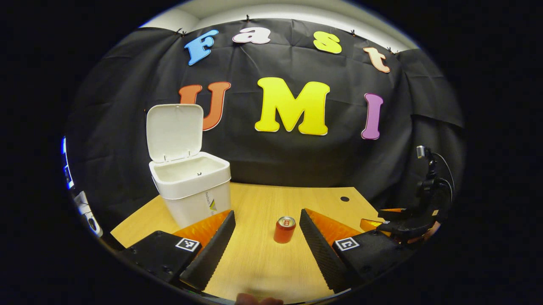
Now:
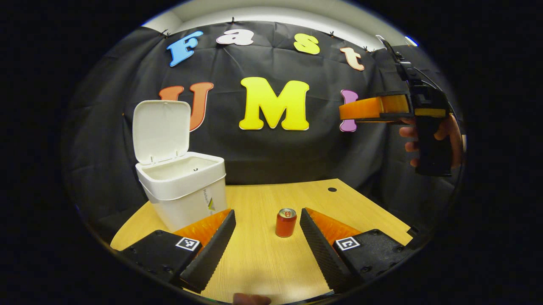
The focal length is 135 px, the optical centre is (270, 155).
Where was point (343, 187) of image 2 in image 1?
[356, 197]
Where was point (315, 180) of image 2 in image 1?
[330, 186]
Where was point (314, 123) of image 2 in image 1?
[333, 128]
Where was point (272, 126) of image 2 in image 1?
[288, 129]
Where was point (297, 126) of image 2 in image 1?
[314, 130]
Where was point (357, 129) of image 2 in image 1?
[380, 137]
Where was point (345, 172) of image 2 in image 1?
[362, 181]
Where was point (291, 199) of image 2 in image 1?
[299, 204]
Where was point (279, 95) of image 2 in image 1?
[297, 96]
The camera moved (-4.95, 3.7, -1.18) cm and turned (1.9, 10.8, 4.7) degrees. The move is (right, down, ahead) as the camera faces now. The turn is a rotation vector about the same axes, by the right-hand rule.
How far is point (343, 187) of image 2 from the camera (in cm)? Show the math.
Same point in image 1: (356, 197)
Lens distortion: too large to triangulate
Depth by eye ≈ 66.7 cm
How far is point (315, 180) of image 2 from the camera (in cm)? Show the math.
Same point in image 1: (330, 186)
Lens distortion: too large to triangulate
Depth by eye ≈ 75.8 cm
